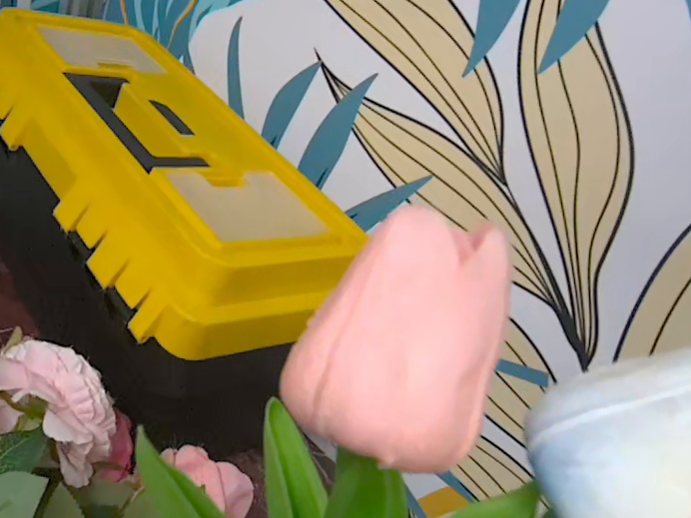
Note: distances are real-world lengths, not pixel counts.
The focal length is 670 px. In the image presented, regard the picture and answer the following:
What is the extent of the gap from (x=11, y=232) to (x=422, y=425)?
493mm

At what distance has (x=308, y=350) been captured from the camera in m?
0.120

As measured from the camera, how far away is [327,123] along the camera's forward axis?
1.848 feet

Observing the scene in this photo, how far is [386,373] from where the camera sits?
0.375 feet

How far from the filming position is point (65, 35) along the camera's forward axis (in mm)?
525

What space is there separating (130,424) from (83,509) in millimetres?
72

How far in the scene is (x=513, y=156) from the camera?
19.79 inches

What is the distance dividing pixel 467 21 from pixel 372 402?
16.93 inches

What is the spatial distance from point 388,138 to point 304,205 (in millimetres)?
106

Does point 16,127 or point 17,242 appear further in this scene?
point 17,242

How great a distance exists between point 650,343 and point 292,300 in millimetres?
227

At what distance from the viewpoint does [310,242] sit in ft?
1.403

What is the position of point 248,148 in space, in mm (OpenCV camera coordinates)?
(-74, -74, 500)

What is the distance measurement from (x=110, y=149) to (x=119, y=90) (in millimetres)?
108

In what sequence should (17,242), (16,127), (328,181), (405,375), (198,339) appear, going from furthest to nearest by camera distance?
(328,181) > (17,242) > (16,127) > (198,339) > (405,375)

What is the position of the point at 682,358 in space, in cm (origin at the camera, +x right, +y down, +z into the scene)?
(5.2, 1.6, 12.7)

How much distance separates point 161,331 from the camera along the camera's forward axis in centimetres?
35.7

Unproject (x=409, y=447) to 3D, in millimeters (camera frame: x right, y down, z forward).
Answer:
(9, 29, 113)

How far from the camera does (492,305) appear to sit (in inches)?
4.66

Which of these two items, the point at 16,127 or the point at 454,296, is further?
the point at 16,127

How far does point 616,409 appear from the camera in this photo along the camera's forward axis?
4.86 inches

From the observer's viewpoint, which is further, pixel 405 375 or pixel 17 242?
pixel 17 242

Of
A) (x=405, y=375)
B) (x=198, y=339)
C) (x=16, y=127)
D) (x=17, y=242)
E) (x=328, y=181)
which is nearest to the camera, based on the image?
(x=405, y=375)
